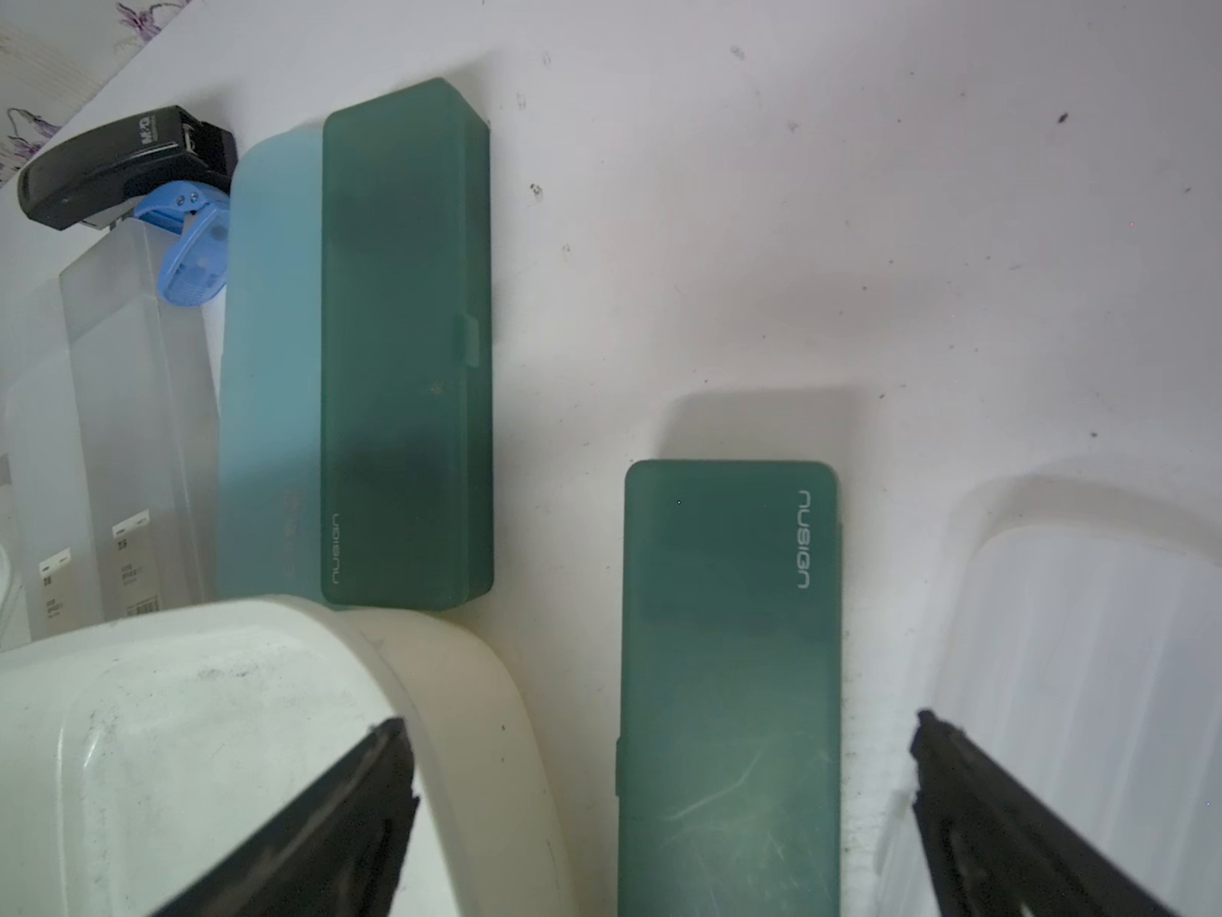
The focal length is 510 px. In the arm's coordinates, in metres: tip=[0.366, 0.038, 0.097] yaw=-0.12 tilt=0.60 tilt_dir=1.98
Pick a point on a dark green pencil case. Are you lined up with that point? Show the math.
Dark green pencil case: at (729, 675)
Spot straight below the gripper: (723, 641)
Gap right in the picture ≈ 0.002 m
Gap up in the picture ≈ -0.010 m
Picture right, in the arm's axes = (cos(yaw), sin(yaw)) = (cos(-0.12), sin(-0.12)) = (0.993, -0.120)
Picture up, in the arm's axes = (-sin(yaw), cos(yaw)) = (0.120, 0.993)
Move = gap right · picture right + gap up · picture up = 0.002 · (0.993, -0.120) + (-0.010) · (0.120, 0.993) = (0.001, -0.010) m
Target = tip + move = (0.366, 0.038) + (0.001, -0.010) = (0.367, 0.028) m
Distance to move = √(0.001² + (-0.010)²) = 0.010 m
Lined up (within 0.02 m)? 0.010 < 0.02, so yes
